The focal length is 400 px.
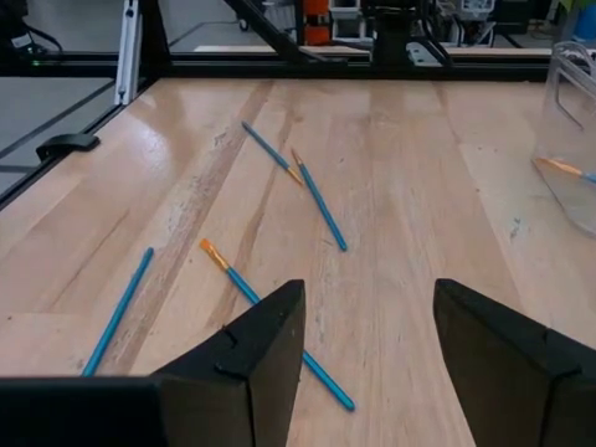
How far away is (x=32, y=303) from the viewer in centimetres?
28.1

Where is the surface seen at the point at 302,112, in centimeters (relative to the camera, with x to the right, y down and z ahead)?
(0.7, -14.2, 51.6)

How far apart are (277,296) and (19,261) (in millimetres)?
303

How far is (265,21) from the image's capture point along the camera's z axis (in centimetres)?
58.6

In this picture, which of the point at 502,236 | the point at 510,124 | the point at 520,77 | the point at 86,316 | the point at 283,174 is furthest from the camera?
the point at 520,77

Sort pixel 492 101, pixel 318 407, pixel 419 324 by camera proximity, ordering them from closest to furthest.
pixel 318 407 < pixel 419 324 < pixel 492 101

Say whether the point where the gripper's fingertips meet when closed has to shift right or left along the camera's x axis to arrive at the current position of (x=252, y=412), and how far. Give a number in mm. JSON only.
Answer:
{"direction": "left", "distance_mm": 26}

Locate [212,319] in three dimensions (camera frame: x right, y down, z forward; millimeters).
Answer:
(-53, 61, 258)

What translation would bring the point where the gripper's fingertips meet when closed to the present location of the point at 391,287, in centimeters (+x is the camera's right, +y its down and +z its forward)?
(4.5, 2.4, 16.1)

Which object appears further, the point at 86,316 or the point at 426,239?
the point at 426,239

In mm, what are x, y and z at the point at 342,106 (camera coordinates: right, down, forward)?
(59, -155, 529)

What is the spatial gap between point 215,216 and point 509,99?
431mm

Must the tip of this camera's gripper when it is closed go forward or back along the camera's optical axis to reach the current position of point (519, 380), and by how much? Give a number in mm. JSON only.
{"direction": "back", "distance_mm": 45}

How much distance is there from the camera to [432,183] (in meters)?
0.370

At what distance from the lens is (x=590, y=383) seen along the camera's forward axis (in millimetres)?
51

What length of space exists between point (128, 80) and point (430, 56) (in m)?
0.442

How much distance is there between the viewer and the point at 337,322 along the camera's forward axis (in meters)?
0.249

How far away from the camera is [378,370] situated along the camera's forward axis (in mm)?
220

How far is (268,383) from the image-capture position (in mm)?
69

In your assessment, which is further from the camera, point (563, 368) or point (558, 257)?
point (558, 257)

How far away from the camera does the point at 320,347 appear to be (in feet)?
0.773

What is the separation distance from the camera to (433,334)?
23.5 centimetres

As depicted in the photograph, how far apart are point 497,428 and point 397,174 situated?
332 mm

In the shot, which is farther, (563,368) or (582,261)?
(582,261)

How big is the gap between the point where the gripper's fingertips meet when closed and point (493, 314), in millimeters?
36

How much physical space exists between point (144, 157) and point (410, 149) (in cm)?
28.4

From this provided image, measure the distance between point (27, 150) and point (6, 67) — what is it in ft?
6.880
